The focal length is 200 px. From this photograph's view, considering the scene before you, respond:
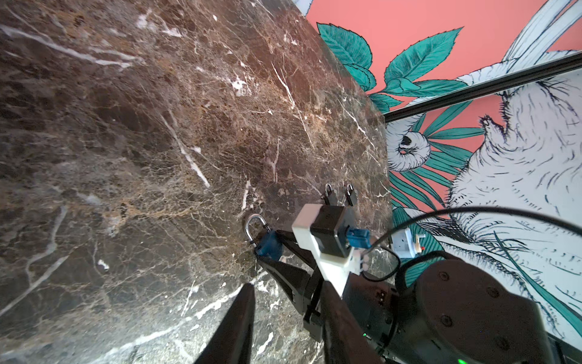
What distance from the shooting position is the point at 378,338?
19.7 cm

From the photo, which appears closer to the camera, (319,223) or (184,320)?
(319,223)

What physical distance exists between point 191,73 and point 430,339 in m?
0.314

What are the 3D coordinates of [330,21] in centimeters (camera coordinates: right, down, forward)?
(11.4, -35.7, 50.8)

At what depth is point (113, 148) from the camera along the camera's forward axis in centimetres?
17.7

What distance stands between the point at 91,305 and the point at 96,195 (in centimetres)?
7.9

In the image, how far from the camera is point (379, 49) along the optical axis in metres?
0.586

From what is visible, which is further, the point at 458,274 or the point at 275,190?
the point at 275,190

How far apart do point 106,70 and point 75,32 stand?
3.1 cm

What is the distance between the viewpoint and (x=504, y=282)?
603mm

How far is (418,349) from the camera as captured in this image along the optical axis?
0.152 meters

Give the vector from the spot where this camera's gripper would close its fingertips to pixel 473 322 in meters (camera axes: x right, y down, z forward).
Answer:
(0.121, 0.037, 0.036)

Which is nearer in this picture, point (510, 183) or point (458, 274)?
point (458, 274)

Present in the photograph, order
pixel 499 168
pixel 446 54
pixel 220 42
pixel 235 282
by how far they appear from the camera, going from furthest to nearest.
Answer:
1. pixel 499 168
2. pixel 446 54
3. pixel 220 42
4. pixel 235 282

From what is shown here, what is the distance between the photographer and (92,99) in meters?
0.170

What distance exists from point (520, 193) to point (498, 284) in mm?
729

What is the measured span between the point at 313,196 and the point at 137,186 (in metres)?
0.286

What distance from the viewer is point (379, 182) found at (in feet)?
2.289

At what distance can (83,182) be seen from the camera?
16.1cm

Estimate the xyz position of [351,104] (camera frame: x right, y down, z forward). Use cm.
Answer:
(19.3, -19.4, 59.4)

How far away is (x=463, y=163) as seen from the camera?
712 millimetres

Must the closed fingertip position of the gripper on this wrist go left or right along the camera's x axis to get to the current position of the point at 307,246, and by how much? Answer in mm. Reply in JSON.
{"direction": "right", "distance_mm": 20}

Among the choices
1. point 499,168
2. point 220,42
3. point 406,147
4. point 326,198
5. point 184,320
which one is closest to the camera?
point 184,320

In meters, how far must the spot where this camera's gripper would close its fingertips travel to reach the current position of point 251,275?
0.193

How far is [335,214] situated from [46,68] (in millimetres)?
246

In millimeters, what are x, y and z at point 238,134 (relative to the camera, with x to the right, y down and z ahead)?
(-64, -52, 279)

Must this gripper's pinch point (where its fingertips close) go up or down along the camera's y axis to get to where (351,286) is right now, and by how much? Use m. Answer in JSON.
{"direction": "down", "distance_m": 0.058}
